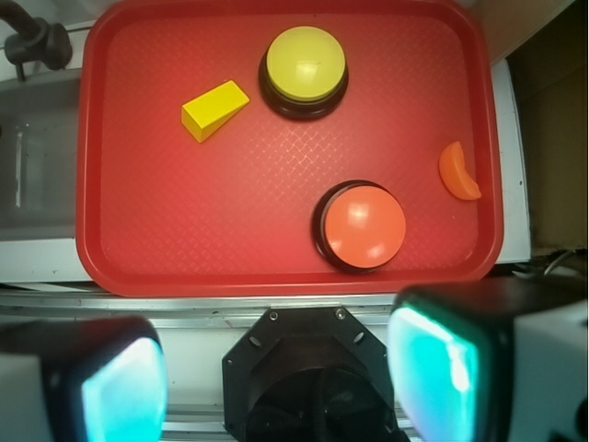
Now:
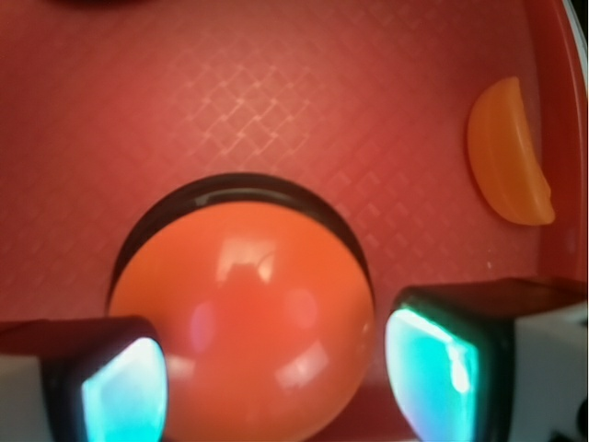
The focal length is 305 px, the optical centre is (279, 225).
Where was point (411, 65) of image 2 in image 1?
[415, 140]
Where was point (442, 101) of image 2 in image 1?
[428, 152]
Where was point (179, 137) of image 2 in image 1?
[331, 169]
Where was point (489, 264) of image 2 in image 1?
[453, 217]
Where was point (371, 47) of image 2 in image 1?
[399, 134]
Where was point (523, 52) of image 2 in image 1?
[465, 128]
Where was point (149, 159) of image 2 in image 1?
[321, 176]
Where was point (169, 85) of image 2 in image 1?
[327, 151]
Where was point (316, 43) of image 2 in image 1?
[379, 134]
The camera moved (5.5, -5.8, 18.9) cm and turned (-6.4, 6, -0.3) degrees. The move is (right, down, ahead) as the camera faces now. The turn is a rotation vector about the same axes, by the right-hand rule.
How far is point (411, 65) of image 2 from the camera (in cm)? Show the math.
In image 1: (415, 140)
Lens distortion: small
Corrected for the turn = (415, 140) rotated by (6.4, -6, 0.3) degrees = (383, 107)
Shift in y = 107 - 65 = 42 px
Pixels from centre = 107 - 225 = -118 px
Depth = (focal length · move down - pixels from centre · move ahead) / shift = (305 · (-5.8) - (-118) · 18.9) / 42 = (-1769 - (-2230.2)) / 42 = 461.2 / 42 = 11.0 cm
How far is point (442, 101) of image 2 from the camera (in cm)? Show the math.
In image 1: (428, 152)
Lens distortion: small
Corrected for the turn = (428, 152) rotated by (6.4, -6, 0.3) degrees = (395, 120)
Shift in x = 395 - 442 = -47 px
Pixels from centre = 395 - 279 = 116 px
Depth = (focal length · move right - pixels from centre · move ahead) / shift = (305 · 5.5 - 116 · 18.9) / (-47) = (1677.5 - 2192.4) / (-47) = -514.9 / (-47) = 11.0 cm
